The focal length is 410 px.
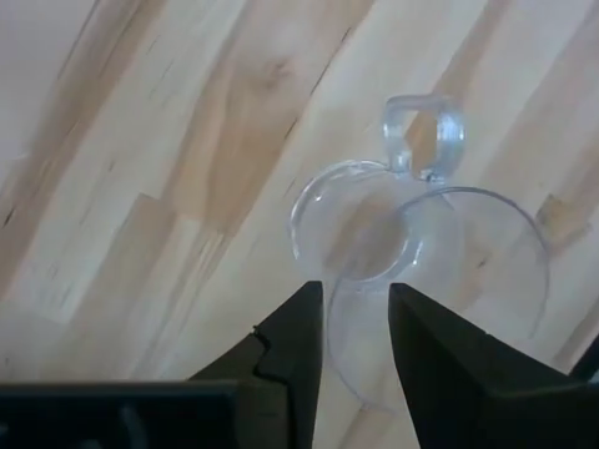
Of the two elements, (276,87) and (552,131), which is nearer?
(276,87)

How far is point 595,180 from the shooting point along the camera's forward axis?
22.6cm

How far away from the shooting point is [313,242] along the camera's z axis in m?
0.194

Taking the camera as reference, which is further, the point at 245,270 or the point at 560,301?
the point at 560,301

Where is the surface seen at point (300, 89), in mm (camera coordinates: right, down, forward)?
(1, -59, 177)

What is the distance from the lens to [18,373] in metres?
0.188

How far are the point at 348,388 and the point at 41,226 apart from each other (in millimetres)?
176

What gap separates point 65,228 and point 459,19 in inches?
7.75

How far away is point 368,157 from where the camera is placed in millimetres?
192

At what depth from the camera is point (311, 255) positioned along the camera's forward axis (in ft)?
0.642

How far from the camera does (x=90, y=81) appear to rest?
0.160m

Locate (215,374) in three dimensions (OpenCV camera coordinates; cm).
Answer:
(-1.3, 2.2, 6.1)

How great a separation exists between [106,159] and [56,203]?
28 millimetres

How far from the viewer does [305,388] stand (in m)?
0.072

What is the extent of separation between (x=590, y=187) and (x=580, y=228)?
0.084 ft

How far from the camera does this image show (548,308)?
24.9 centimetres

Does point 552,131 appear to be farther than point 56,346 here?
Yes

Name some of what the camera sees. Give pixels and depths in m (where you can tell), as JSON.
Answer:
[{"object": "clear cup", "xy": [418, 250]}, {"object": "handle", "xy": [424, 131], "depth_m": 0.194}]
